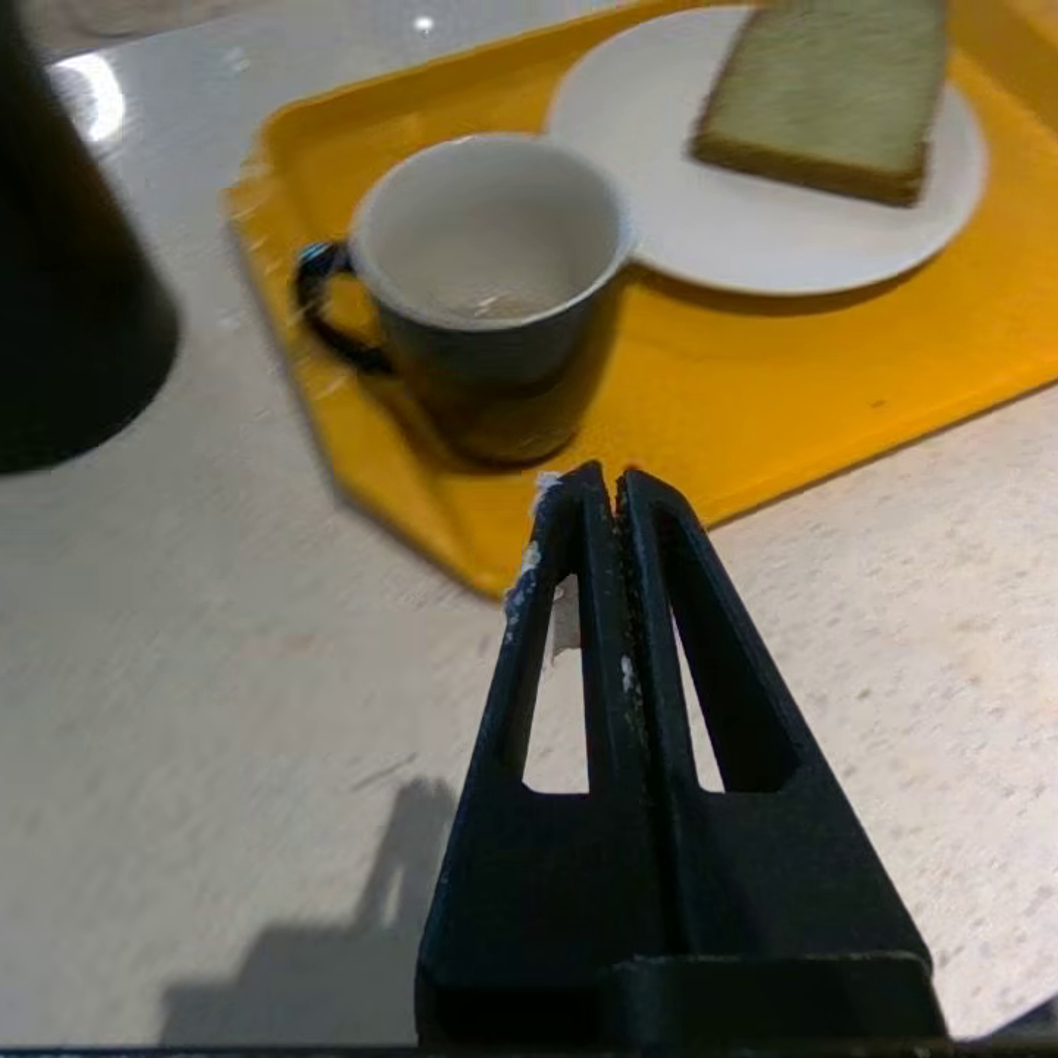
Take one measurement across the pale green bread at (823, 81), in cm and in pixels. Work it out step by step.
Actual span ≈ 10.9 cm
Endpoints: (726, 60), (938, 108)
Apparent span = √((938 − 726)² + (108 − 60)²) = 217 px
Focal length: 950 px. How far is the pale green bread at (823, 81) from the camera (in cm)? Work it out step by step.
Distance = focal length × actual span ÷ apparent span = 950 × 10.9 ÷ 217 = 47.7 cm
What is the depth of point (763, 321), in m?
0.429
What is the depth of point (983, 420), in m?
0.400
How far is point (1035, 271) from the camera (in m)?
0.443
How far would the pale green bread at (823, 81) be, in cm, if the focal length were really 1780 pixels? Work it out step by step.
Distance = focal length × actual span ÷ apparent span = 1780 × 10.9 ÷ 217 = 89.4 cm
